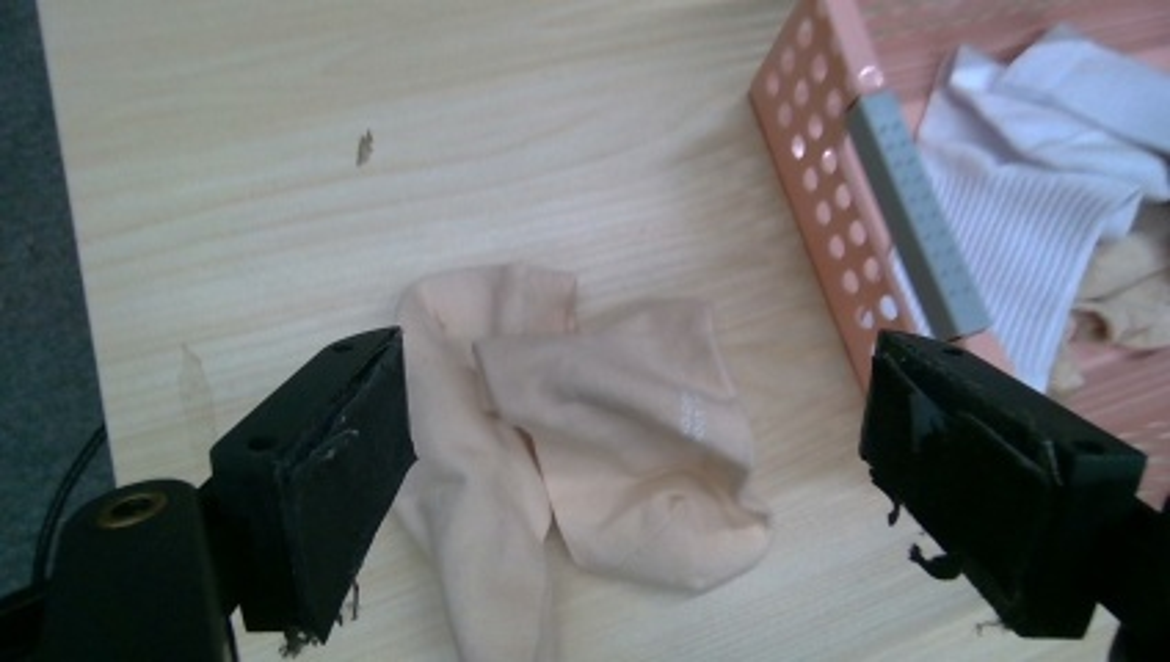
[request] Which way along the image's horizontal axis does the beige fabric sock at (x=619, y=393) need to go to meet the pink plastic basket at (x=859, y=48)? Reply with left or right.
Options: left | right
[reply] right
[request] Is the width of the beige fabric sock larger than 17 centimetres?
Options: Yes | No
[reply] No
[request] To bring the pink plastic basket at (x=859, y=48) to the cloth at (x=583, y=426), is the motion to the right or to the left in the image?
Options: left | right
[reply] left
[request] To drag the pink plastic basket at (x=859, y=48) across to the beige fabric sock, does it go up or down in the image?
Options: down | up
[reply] down
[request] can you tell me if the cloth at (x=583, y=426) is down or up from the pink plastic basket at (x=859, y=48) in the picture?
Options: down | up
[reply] down
